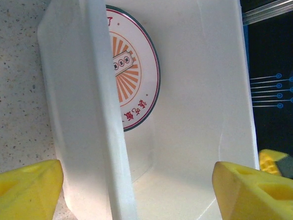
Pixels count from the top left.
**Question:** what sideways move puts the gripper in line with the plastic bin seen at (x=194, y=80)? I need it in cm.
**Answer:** right by 8.8 cm

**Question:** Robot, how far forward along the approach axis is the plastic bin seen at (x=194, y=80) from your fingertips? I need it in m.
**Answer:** around 0.218 m

